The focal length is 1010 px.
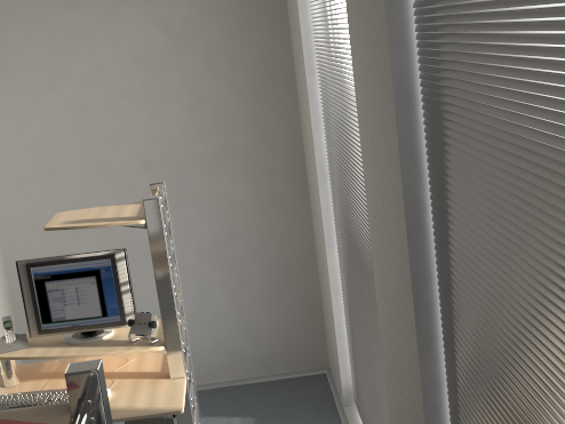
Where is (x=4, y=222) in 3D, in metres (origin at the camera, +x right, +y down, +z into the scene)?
(-1.72, 0.07, 6.29)

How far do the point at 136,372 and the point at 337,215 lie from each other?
136cm

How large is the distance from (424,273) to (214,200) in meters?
3.67

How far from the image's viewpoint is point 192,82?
6.22m

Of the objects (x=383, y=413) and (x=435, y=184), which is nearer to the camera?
(x=435, y=184)

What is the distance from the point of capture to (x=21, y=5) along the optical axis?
6.08 metres

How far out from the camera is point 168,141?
6.27m

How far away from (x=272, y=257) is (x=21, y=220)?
1.58 m

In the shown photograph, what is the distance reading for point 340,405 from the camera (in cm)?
591

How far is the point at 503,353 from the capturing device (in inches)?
83.5

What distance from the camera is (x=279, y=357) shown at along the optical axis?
6.55 m

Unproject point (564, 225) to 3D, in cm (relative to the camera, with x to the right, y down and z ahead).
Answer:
(45, 2, 162)

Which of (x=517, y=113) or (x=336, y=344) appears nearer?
(x=517, y=113)

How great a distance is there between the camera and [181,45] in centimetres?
618

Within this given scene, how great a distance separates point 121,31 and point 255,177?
46.8 inches

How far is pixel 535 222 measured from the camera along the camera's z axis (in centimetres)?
177

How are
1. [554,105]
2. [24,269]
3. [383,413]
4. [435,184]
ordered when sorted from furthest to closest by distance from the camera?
[24,269]
[383,413]
[435,184]
[554,105]

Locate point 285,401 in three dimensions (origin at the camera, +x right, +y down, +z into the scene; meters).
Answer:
(0.02, 1.16, 6.15)

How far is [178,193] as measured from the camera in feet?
20.8

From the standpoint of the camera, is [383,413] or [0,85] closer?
[383,413]

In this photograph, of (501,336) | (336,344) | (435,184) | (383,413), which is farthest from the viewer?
(336,344)

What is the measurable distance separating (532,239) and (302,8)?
3774 mm

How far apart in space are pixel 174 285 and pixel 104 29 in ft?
6.30
